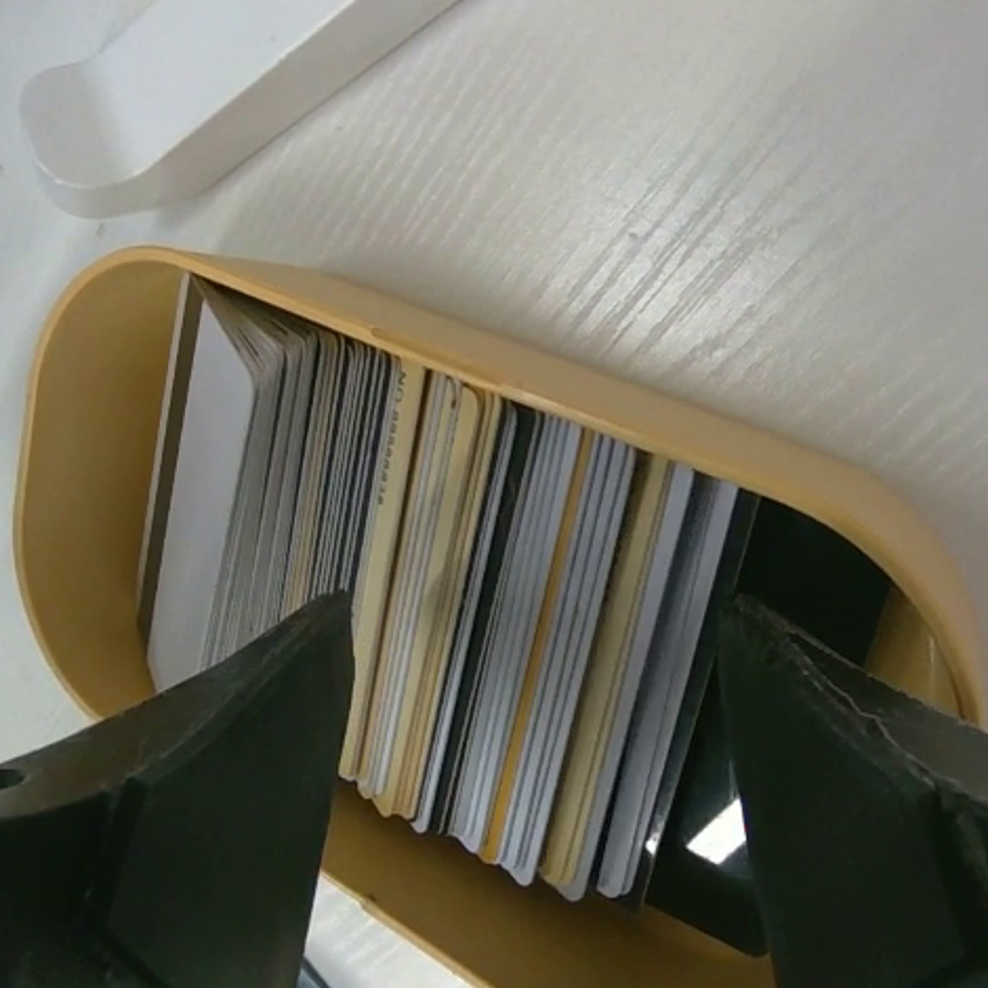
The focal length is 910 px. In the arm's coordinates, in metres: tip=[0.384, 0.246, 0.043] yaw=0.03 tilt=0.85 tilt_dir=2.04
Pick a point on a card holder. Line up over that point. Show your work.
Card holder: pixel (543, 951)
Where the gripper would land: (547, 602)
Offset right in the image ≈ 0.000 m
Offset up in the image ≈ -0.064 m
Image right, in the arm's axes = (cos(yaw), sin(yaw)) = (cos(0.03), sin(0.03)) = (1.000, 0.030)
Image up, in the arm's axes = (-sin(yaw), cos(yaw)) = (-0.030, 1.000)
Move = offset right * image right + offset up * image up = 0.000 * (1.000, 0.030) + (-0.064) * (-0.030, 1.000) = (0.002, -0.064) m
Goal = tip + move = (0.384, 0.246) + (0.002, -0.064) = (0.386, 0.182) m
Length of the move = sqrt(0.002^2 + (-0.064)^2) = 0.064 m
Lined up already (within 0.02 m)? 0.064 >= 0.02, so no
